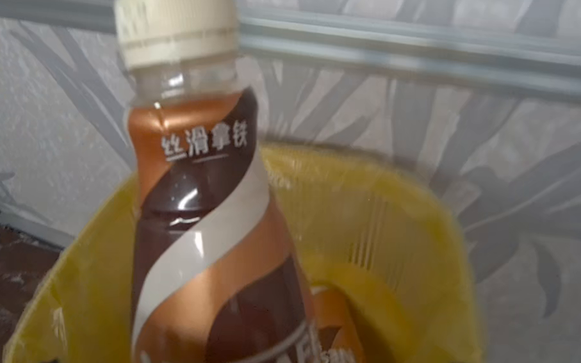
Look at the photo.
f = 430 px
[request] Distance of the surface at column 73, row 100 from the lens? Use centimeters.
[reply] roughly 50.9 cm
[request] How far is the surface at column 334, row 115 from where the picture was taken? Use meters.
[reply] roughly 0.403 m
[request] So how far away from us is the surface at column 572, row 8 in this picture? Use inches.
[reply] roughly 11.5 in
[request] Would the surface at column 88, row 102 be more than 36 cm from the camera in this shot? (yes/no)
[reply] yes
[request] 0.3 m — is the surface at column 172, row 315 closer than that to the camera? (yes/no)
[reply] yes
